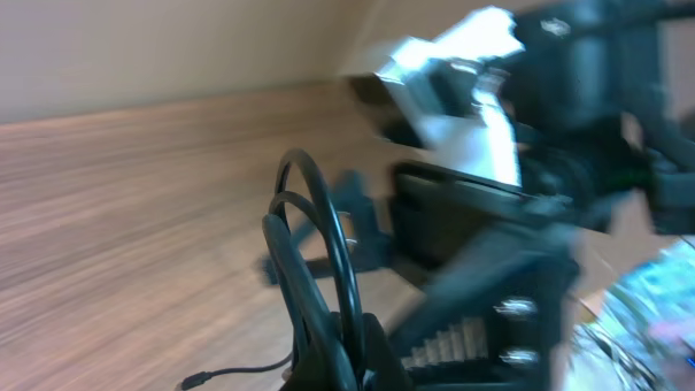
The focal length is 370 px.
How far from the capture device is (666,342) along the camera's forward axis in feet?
6.748

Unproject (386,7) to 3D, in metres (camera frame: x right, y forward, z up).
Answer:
(0.091, 0.860, 0.435)

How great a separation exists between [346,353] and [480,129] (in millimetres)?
119

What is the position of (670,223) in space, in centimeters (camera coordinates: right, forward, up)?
(15.4, 17.2, -1.3)

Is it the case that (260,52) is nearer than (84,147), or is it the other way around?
(84,147)

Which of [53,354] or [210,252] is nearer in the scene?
[53,354]

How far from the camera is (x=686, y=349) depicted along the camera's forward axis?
2.012 m

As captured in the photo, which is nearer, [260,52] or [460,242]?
[460,242]

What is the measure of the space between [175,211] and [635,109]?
50.4 cm

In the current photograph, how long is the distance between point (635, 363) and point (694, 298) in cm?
50.3

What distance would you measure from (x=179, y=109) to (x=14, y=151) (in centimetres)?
24.0

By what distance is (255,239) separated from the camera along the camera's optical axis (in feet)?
1.759

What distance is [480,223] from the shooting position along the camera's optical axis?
14.4 cm

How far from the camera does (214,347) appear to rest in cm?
41.2

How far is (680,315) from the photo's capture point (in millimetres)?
1987

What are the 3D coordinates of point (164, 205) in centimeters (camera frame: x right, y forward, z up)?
(-24.8, 50.9, -1.3)

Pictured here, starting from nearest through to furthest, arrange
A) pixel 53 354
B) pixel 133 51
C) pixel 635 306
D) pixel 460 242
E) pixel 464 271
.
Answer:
pixel 464 271
pixel 460 242
pixel 53 354
pixel 133 51
pixel 635 306

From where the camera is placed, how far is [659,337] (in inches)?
81.46

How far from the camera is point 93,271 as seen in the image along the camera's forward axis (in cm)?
41.1

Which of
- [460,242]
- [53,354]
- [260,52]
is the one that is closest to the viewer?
[460,242]

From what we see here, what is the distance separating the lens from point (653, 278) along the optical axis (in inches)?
79.25

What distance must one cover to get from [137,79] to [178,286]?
35.2 cm

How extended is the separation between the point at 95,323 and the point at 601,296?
3.157 ft
